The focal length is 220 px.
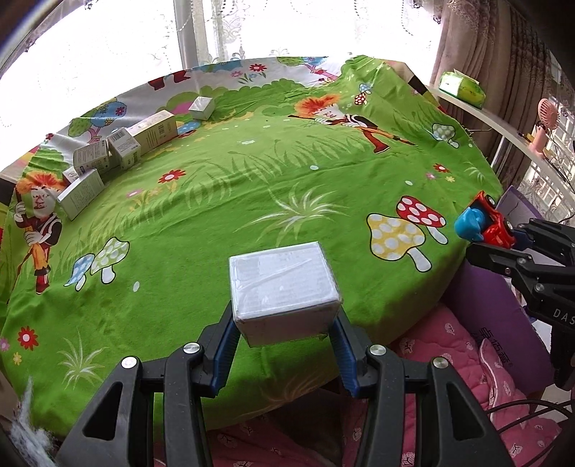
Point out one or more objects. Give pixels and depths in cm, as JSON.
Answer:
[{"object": "pinched plastic-wrapped white box", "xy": [282, 284], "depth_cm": 9.0}]

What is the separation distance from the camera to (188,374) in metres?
0.06

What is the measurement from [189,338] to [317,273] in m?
0.10

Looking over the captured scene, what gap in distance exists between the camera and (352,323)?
13.8 centimetres

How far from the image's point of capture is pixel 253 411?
12.4cm

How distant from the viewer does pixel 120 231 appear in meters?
0.20

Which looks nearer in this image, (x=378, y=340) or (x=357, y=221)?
(x=378, y=340)

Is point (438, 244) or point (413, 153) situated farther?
point (413, 153)

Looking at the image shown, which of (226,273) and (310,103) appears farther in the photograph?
(310,103)

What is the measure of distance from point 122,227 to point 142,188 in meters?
0.08

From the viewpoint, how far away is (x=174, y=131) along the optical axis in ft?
1.18

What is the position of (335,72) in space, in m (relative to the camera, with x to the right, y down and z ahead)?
(0.133, -0.456, 0.431)

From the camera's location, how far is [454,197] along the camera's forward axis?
21.8 centimetres

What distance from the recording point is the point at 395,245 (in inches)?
7.04

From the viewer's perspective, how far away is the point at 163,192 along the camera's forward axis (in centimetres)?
24.0

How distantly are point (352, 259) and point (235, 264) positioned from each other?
10.7cm

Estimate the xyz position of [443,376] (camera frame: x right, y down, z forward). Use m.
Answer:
(0.057, 0.046, 0.054)

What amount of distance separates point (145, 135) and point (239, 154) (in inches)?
8.27
